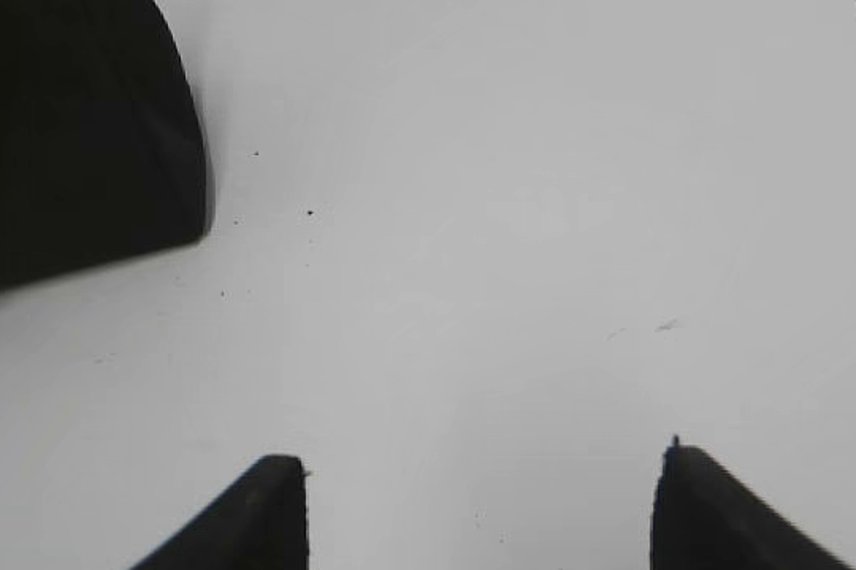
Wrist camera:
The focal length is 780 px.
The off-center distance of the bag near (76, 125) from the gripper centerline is 193 mm left.
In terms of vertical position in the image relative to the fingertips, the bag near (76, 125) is further up.
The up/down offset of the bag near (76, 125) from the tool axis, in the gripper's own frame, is 14 mm up.
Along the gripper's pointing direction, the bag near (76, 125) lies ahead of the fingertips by 300 mm.
